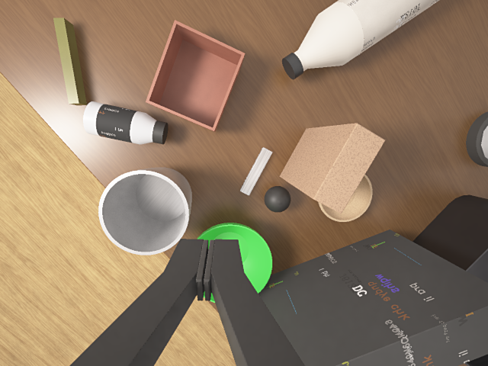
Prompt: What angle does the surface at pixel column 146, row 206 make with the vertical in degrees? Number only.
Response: 90

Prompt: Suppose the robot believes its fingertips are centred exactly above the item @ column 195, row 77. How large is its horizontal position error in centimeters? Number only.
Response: 12

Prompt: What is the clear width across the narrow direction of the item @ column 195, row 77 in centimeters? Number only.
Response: 8

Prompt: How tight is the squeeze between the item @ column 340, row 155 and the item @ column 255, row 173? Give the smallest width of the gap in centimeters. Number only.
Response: 3

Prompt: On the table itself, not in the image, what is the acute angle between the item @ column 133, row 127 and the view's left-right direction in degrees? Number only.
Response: 12

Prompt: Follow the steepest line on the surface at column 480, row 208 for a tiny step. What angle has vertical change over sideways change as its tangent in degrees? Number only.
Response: 90

